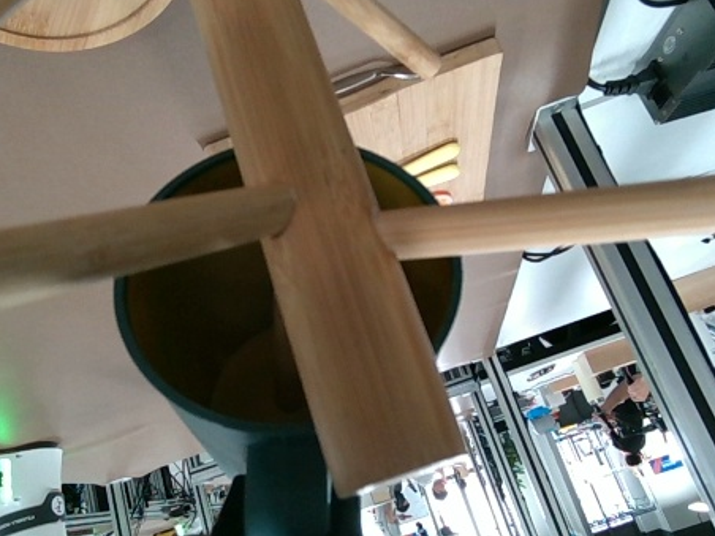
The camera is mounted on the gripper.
Out of the spot at 622,195 and the spot at 35,533, which one is the farther away? Use a full sentence.
=> Of the pair the spot at 622,195 and the spot at 35,533, the one farther out is the spot at 35,533.
What's the range from the camera to the spot at 127,252? Roughly is fine. Use a full sentence.
=> In this image, the depth of the spot at 127,252 is roughly 0.09 m.
Compared with the spot at 287,108, is the spot at 121,51 closer to the camera?
=> No.
